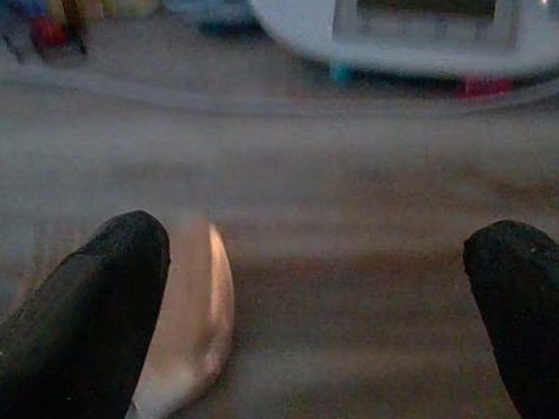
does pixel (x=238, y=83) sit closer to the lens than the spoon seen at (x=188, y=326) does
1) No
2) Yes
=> 1
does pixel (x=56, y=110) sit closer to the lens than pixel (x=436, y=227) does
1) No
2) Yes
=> 1
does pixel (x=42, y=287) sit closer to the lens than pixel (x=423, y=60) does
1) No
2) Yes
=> 2
